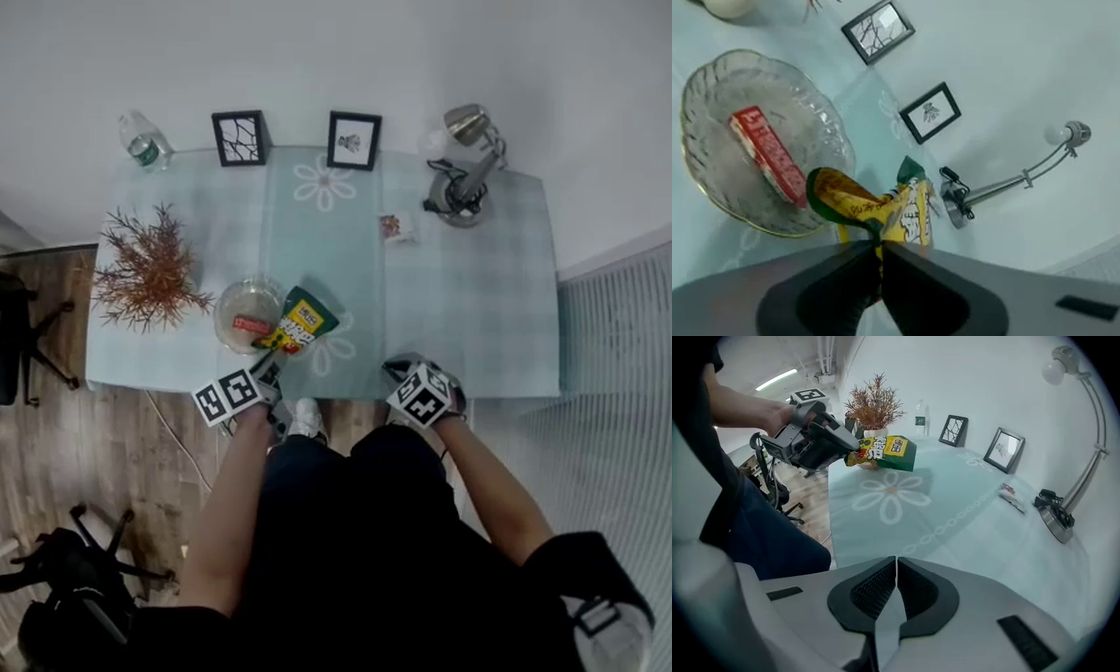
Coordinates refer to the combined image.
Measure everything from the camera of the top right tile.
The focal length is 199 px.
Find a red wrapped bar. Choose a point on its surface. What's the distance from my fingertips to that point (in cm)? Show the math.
Where the fingertips would meet: at (891, 237), depth ~ 11.0 cm
Red wrapped bar: at (767, 160), depth ~ 13.5 cm
Forward = object depth - fingertip depth = 13.5 - 11.0 = 2.5 cm
Right of the fingertips ~ -8.8 cm
Down from the fingertips ~ -4.3 cm
Straight-line distance = sqrt(forward**2 + right**2 + down**2) = sqrt(2.5**2 + (-8.8)**2 + (-4.3)**2) = 10.1 cm
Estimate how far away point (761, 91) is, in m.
0.17
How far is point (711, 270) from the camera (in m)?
0.08
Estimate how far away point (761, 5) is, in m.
0.22
